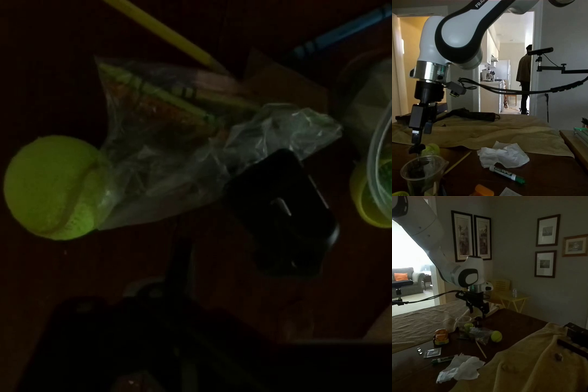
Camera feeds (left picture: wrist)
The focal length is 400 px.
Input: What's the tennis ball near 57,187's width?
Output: Approximately 5.9 cm
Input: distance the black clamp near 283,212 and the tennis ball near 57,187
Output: Approximately 12.5 cm
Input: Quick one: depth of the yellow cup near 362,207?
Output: Approximately 28.3 cm
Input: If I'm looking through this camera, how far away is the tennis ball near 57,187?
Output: Approximately 22.2 cm
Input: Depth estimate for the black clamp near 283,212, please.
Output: Approximately 20.4 cm
